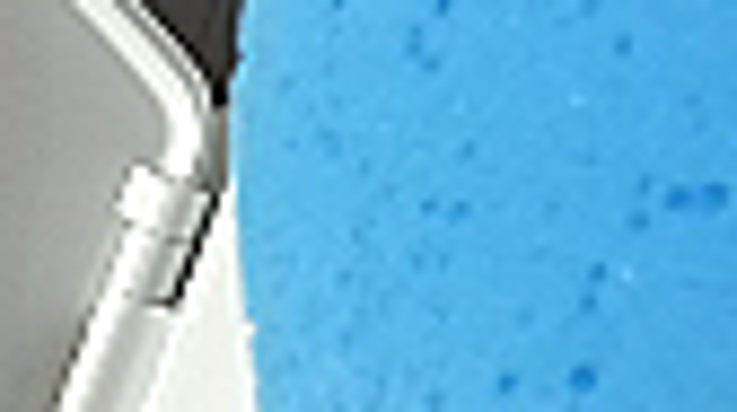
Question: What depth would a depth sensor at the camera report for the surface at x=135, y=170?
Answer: 0.282 meters

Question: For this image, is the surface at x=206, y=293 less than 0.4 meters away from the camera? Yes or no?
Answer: yes

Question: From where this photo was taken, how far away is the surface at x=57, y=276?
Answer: 0.278 meters

